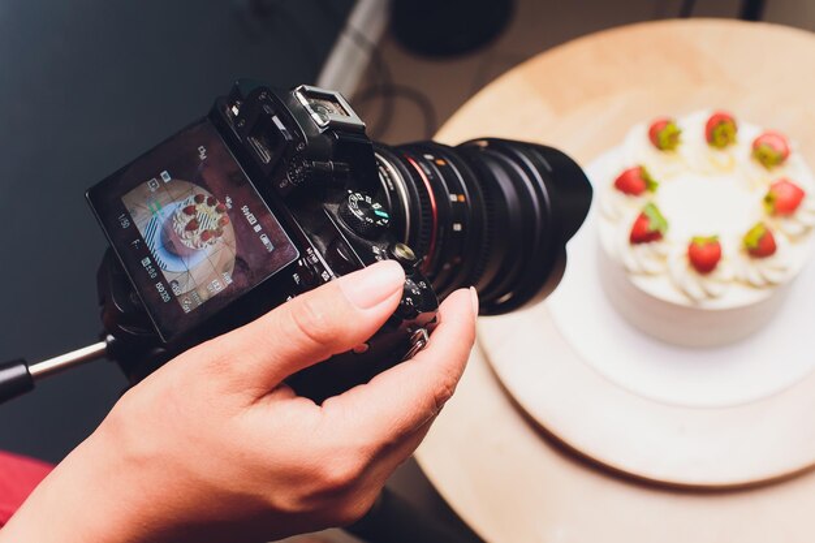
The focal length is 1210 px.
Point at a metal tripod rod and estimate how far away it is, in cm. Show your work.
Pixel: (68, 360)
Edge pixels: (30, 373), (107, 347)
Span in the image = sqrt((107 - 30)**2 + (373 - 347)**2) = 81 px
Actual span ~ 3.2 cm
Depth = focal length * actual span / span in the image = 1210 * 3.2 / 81 = 47.8 cm
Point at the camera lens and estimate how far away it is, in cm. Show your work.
Pixel: (487, 214)
Edge pixels: (380, 177), (565, 242)
Span in the image = sqrt((565 - 380)**2 + (242 - 177)**2) = 196 px
Actual span ~ 8.8 cm
Depth = focal length * actual span / span in the image = 1210 * 8.8 / 196 = 54.3 cm
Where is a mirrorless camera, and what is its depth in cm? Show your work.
Pixel: (322, 225)
Edge pixels: (111, 241), (587, 206)
Span in the image = sqrt((587 - 111)**2 + (241 - 206)**2) = 477 px
Actual span ~ 18.7 cm
Depth = focal length * actual span / span in the image = 1210 * 18.7 / 477 = 47.4 cm
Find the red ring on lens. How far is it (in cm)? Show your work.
Pixel: (432, 214)
Edge pixels: (414, 160), (427, 271)
Span in the image = sqrt((427 - 414)**2 + (271 - 160)**2) = 112 px
Actual span ~ 4.8 cm
Depth = focal length * actual span / span in the image = 1210 * 4.8 / 112 = 51.9 cm
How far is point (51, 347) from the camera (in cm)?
66.2
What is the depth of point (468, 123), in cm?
67.5
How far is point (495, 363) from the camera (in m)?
0.607
